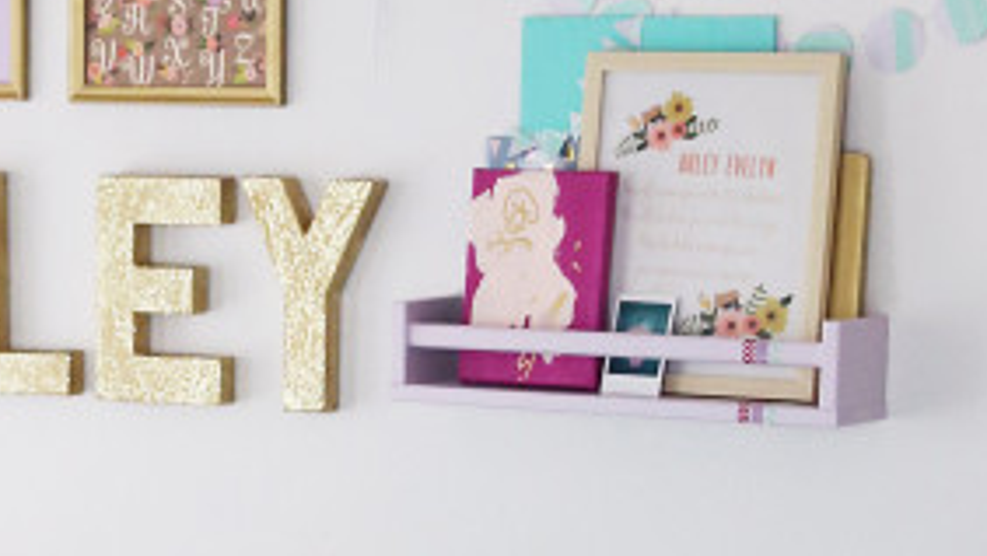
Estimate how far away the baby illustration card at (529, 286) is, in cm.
259.0
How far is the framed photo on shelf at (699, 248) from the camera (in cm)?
253.9
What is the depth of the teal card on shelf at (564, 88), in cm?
263.7
